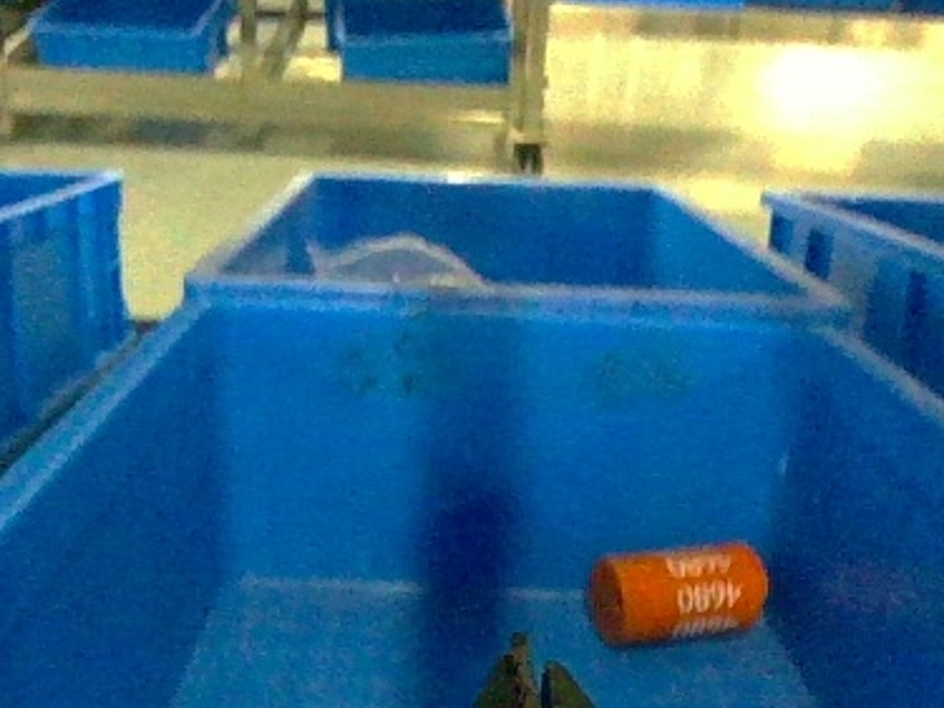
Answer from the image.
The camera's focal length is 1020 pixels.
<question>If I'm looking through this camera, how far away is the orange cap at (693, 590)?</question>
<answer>49.3 centimeters</answer>
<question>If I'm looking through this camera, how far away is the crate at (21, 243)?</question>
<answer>73.4 centimeters</answer>
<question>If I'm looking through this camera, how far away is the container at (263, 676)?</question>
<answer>47.2 centimeters</answer>
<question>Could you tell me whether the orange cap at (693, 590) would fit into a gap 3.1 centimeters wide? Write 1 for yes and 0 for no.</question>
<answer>0</answer>
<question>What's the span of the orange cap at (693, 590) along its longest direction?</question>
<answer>8.9 centimeters</answer>
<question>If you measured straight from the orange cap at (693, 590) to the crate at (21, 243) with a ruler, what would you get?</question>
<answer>53.1 centimeters</answer>
